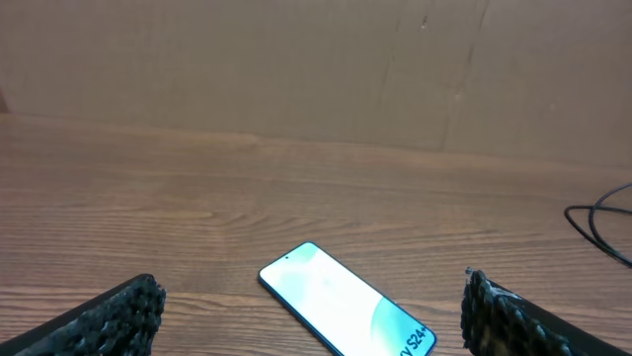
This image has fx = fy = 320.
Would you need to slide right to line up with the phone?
yes
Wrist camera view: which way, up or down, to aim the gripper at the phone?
down
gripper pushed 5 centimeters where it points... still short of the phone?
yes
